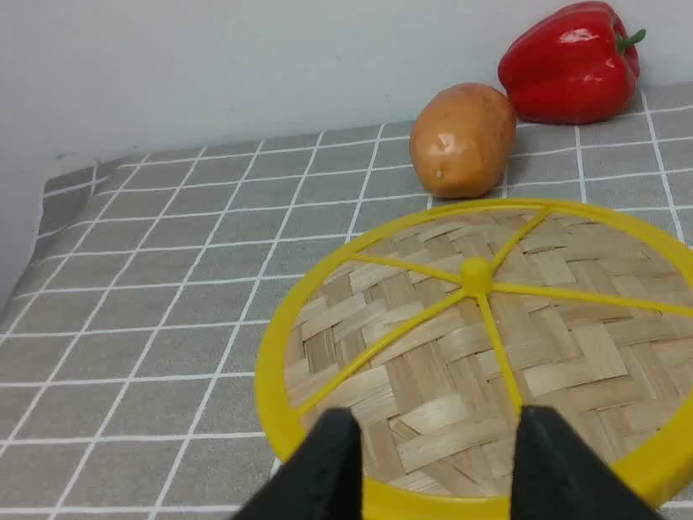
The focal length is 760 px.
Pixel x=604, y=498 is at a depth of 8.4 centimeters.
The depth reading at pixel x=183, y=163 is 60.2 centimeters.
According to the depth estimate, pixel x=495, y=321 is 32.7 centimeters from the camera.
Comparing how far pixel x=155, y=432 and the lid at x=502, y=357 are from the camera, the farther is pixel x=155, y=432.
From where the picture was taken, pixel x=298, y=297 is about 39.7 centimeters away.
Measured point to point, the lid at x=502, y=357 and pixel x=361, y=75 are 32.0 centimeters apart.
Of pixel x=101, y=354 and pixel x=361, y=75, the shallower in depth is pixel x=101, y=354.
